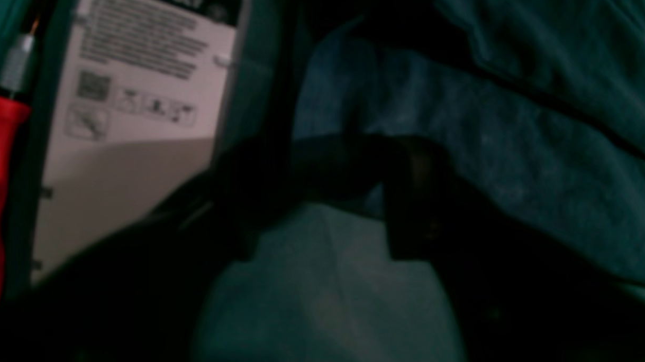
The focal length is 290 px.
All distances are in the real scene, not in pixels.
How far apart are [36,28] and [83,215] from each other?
0.195 ft

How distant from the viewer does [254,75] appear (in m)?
0.109

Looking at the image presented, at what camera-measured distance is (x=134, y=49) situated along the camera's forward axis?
8.9 cm

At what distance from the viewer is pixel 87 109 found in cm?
8.7

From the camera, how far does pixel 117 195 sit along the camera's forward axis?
92mm

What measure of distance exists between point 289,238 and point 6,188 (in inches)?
3.58

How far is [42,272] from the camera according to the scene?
8.9cm

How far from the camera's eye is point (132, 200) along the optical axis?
93 mm

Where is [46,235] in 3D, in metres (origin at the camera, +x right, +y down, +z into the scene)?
(-0.082, 0.016, 0.088)

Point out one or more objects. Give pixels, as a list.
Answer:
- T-shirt [492, 164]

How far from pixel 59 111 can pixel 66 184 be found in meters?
0.021

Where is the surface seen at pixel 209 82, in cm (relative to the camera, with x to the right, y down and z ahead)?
(-3.7, -3.2, 9.5)

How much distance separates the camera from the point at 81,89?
86 mm

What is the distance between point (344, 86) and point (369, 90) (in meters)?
0.010

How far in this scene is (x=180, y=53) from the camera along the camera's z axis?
0.303 ft
